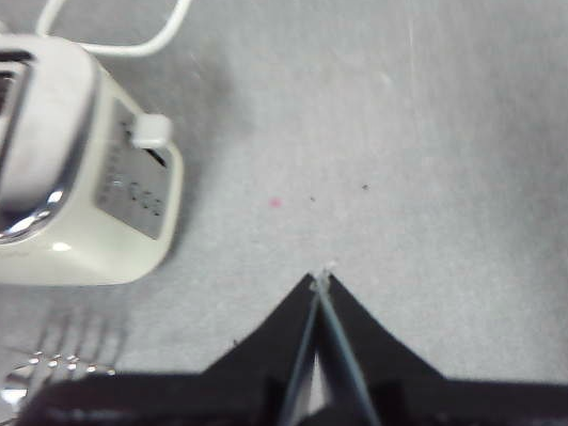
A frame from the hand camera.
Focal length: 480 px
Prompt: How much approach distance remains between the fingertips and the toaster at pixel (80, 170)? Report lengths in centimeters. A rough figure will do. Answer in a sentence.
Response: In the gripper's forward direction, the gap from the tips to the toaster at pixel (80, 170) measures 18cm.

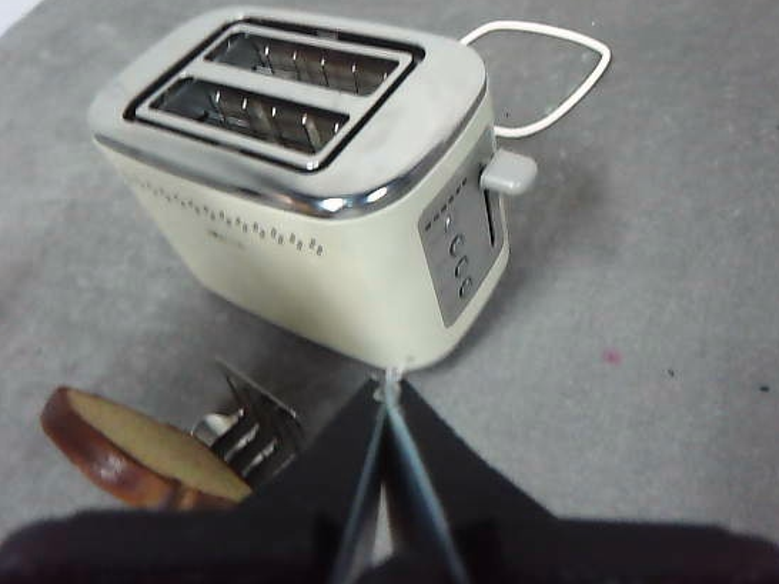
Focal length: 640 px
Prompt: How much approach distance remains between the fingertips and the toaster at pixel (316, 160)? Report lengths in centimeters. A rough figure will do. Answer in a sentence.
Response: In the gripper's forward direction, the gap from the tips to the toaster at pixel (316, 160) measures 21cm.

